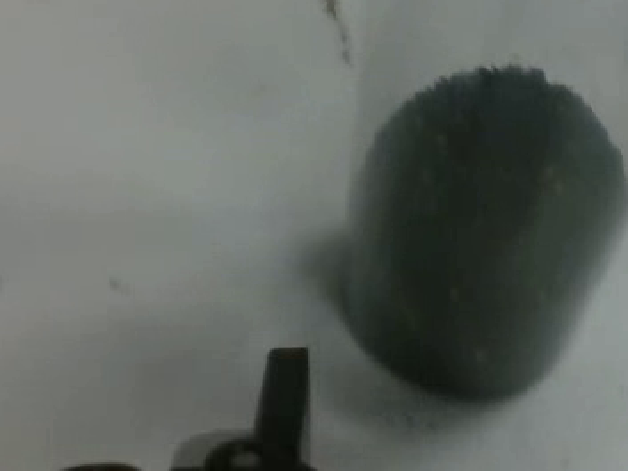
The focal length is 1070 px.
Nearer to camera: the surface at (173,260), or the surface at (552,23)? The surface at (552,23).
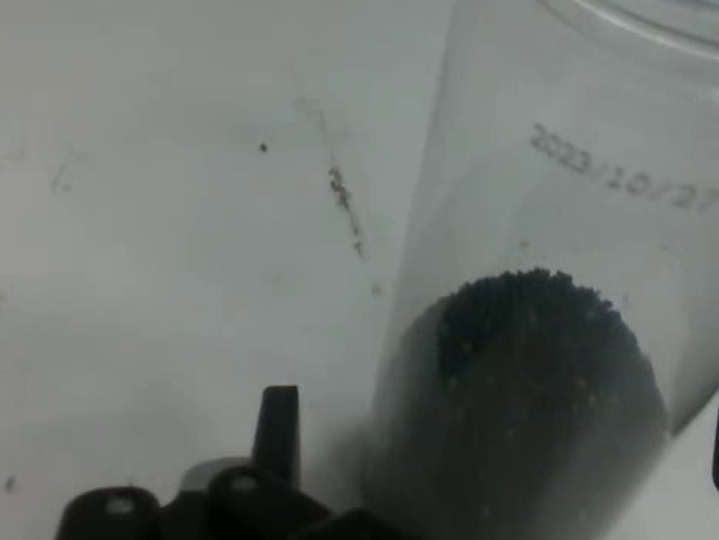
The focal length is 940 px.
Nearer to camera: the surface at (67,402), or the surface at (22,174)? The surface at (67,402).
